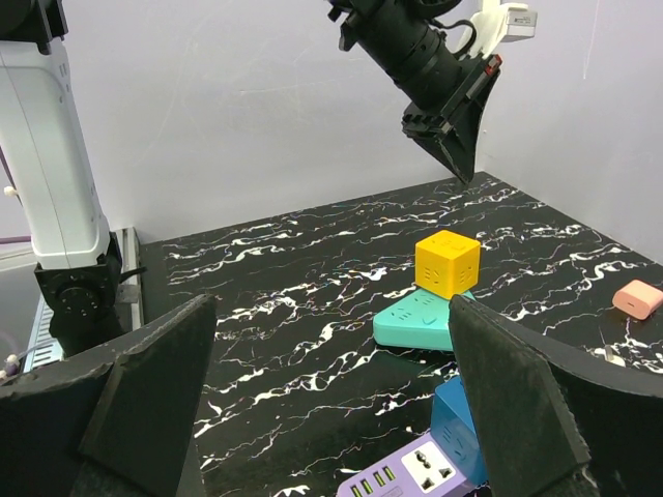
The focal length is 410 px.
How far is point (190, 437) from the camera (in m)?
0.123
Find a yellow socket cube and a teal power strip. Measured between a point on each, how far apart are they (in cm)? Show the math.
Yellow socket cube: at (448, 256), depth ≈ 47.9 cm
Teal power strip: at (415, 323), depth ≈ 47.0 cm
Gap across the image ≈ 8.7 cm
Depth gap = 47.9 - 47.0 = 0.9 cm
Total distance = √(gap across the image² + depth gap²) = √(8.7² + 0.9²) = 8.7 cm
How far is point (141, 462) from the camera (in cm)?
9.2
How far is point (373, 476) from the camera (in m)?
0.333
